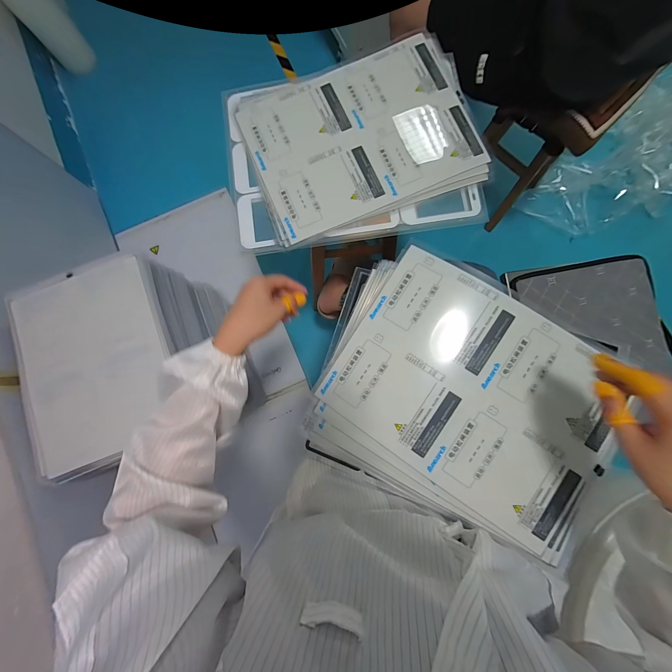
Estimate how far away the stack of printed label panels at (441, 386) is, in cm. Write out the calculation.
Edges: (339, 341), (603, 471)
Physical size ~ 42.1 cm
Size in pixels = sqrt((603 - 339)**2 + (471 - 341)**2) = 294 px
Focal length ~ 280 px
Distance = focal length * physical size / size in pixels = 280 * 42.1 / 294 = 40.1 cm
